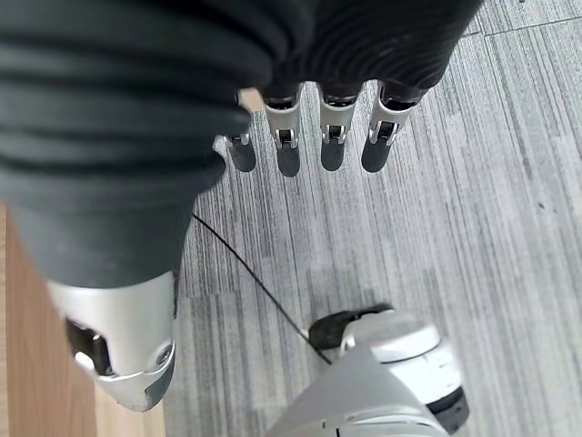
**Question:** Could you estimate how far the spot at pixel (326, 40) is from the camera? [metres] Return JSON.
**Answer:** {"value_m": 0.072}

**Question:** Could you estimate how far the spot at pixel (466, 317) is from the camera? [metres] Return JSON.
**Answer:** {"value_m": 0.564}

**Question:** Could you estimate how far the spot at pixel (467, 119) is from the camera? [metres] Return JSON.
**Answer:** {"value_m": 0.606}

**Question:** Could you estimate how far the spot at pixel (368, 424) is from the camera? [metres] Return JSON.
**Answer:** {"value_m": 0.150}

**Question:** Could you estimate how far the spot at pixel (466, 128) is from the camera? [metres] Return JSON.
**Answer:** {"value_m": 0.604}

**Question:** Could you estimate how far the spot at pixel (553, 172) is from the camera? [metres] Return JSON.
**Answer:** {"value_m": 0.570}

